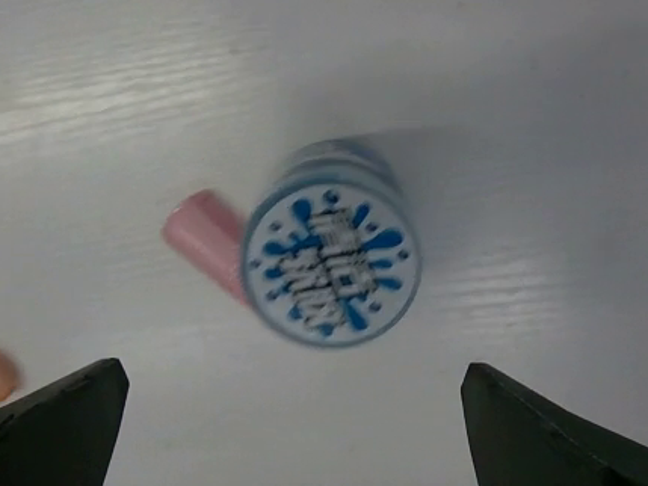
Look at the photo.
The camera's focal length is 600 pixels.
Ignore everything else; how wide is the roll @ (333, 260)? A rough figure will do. I'd estimate 0.06 meters.
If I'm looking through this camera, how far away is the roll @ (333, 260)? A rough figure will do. Approximately 0.20 meters.
